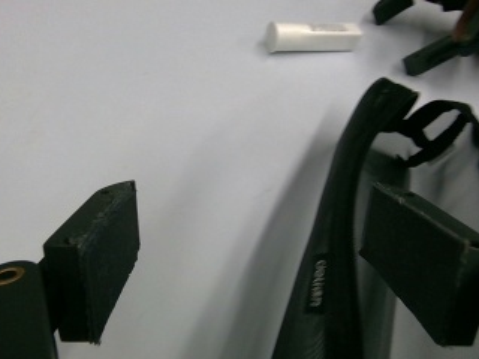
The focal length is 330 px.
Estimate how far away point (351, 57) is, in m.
0.321
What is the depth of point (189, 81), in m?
0.280
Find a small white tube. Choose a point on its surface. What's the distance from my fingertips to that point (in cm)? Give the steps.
Where the fingertips would meet: at (250, 201), depth ≈ 11.4 cm
Small white tube: at (289, 36), depth ≈ 29.4 cm
Forward = object depth - fingertip depth = 29.4 - 11.4 = 18.0 cm
Right of the fingertips ≈ 5.1 cm
Down from the fingertips ≈ -13.7 cm
Distance = √(forward² + right² + down²) = √(18.0² + 5.1² + (-13.7)²) = 23.2 cm
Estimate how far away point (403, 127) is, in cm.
23.7
